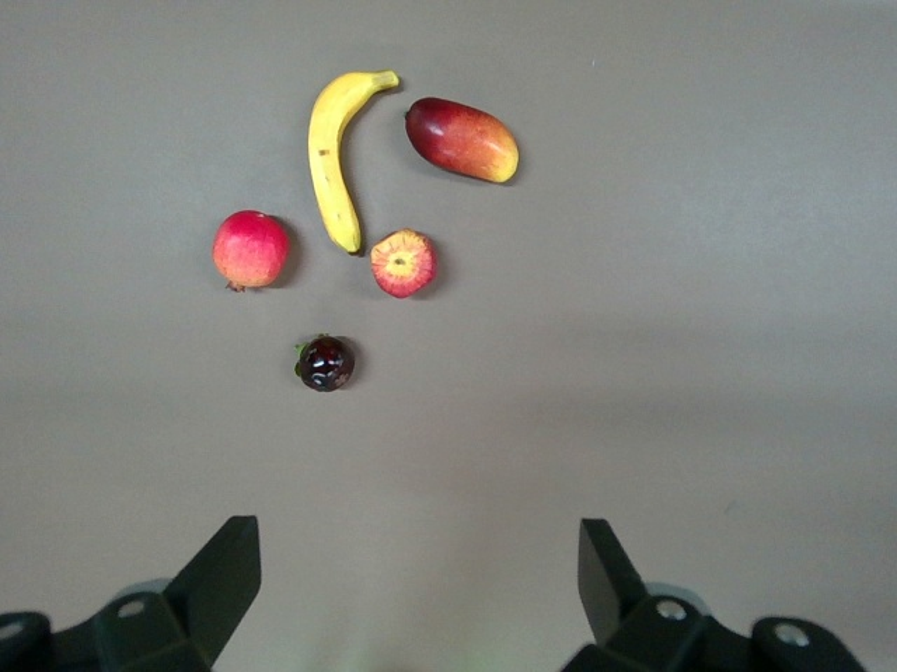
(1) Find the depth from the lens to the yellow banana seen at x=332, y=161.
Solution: 56.0 cm
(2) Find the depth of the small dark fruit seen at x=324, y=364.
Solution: 57.9 cm
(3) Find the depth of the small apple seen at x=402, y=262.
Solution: 54.4 cm
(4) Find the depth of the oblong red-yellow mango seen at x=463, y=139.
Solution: 53.3 cm
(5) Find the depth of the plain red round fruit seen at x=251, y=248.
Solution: 54.9 cm
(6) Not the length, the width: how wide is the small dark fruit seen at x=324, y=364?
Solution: 6.0 cm
